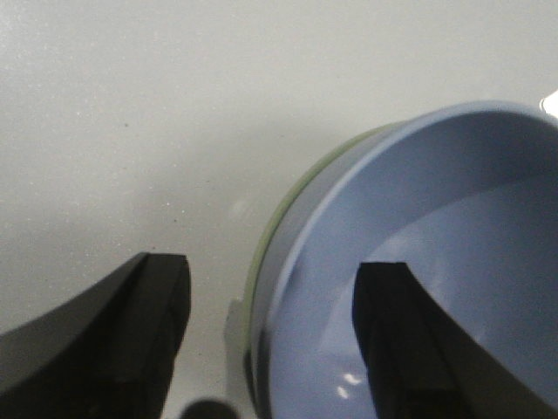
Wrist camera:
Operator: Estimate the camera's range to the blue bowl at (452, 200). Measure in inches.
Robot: I'd say 6.9 in.
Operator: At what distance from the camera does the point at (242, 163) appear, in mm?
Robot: 191 mm, roughly.
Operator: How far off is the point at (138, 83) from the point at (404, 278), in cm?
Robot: It comes to 13.7 cm.
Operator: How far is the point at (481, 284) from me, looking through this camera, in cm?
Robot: I'd say 17.8 cm.
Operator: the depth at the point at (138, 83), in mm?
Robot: 183 mm or so.
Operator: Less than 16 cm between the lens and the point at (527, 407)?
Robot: Yes.
